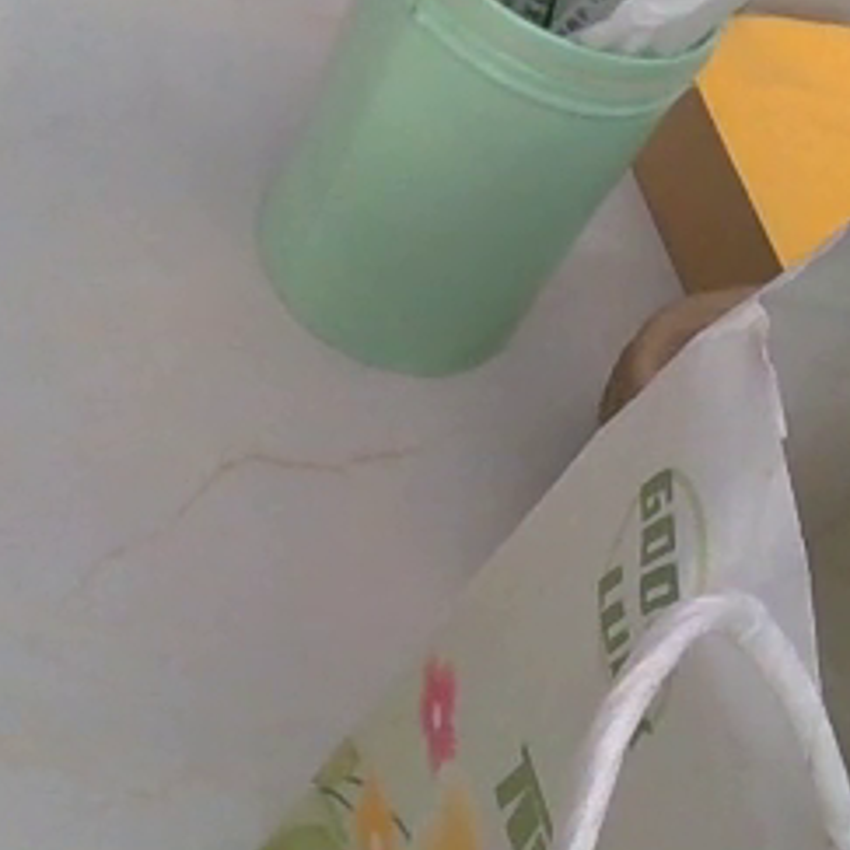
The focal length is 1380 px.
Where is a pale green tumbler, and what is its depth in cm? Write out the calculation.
Pixel: (466, 141)
Edges: (332, 59), (574, 232)
Apparent size = sqrt((574 - 332)^2 + (232 - 59)^2) = 297 px
True size ≈ 9.2 cm
Depth = focal length * true size / apparent size = 1380 * 9.2 / 297 = 42.7 cm
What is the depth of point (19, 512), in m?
0.403
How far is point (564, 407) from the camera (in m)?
0.516
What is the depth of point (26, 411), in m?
0.420
